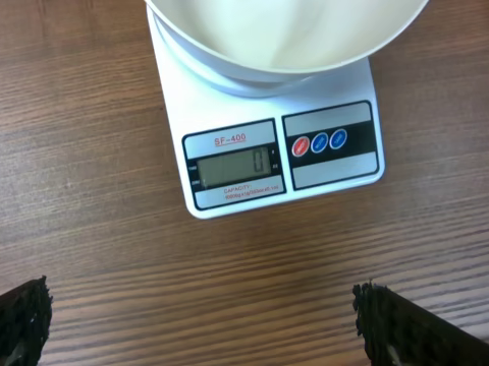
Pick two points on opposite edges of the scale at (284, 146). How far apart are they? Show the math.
Real size ≈ 15.0 cm
Opposite edges: (168, 115), (371, 74)
Size in the image = √((371 − 168)² + (115 − 74)²) = 207 px
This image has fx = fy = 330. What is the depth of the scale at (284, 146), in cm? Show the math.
Distance = focal length × real size ÷ size in the image = 330 × 15.0 ÷ 207 = 23.9 cm
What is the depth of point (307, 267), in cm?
26.0
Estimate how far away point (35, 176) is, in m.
0.248
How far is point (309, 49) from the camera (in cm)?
21.3
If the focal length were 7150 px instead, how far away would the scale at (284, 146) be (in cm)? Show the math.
Distance = focal length × real size ÷ size in the image = 7150 × 15.0 ÷ 207 = 518.1 cm
